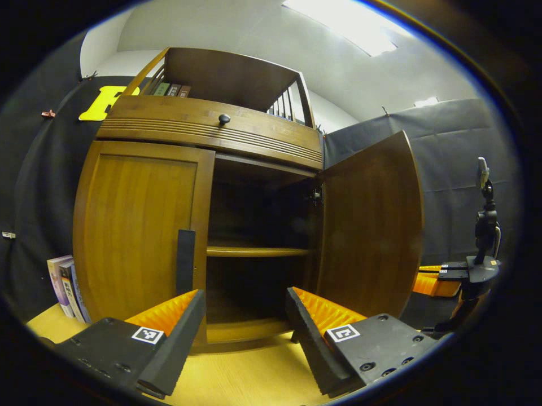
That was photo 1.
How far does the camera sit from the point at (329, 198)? Approximately 42.2 centimetres.
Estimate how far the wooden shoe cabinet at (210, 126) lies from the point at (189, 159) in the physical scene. Somewhere around 10.0 centimetres.
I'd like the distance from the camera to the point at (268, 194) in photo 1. The point at (268, 194) in photo 1 sits about 72.3 centimetres away.
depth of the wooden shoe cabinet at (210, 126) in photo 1 That's 34.1 centimetres.
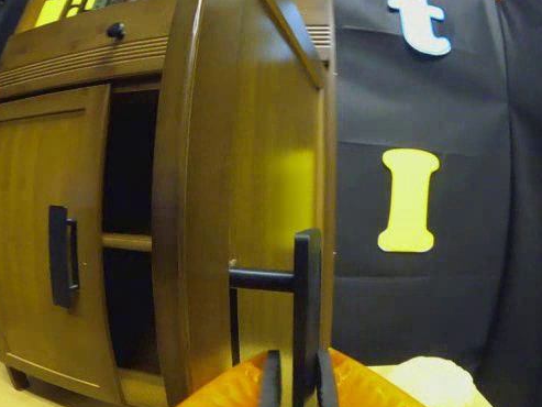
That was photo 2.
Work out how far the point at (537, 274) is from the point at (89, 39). Best guess: 114.0 centimetres.
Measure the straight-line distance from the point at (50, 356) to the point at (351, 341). 77.2 centimetres
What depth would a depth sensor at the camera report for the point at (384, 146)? Close to 90.2 centimetres.
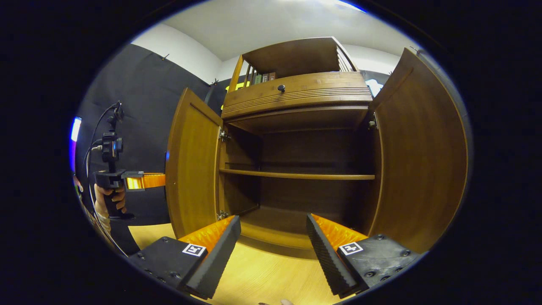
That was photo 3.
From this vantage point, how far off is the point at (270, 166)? Roughly 72.0 centimetres.
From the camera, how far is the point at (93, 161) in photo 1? Depth: 21.1 centimetres.
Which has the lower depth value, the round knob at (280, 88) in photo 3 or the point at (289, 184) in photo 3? The round knob at (280, 88) in photo 3 is nearer the lens.
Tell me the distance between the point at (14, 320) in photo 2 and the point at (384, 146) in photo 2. That's roughly 94.6 centimetres.
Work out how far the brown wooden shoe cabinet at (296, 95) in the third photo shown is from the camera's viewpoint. About 38.2 centimetres from the camera.
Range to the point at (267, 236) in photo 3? Looks like 41.8 centimetres.
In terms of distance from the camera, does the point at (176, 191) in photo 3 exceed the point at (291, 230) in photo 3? No.
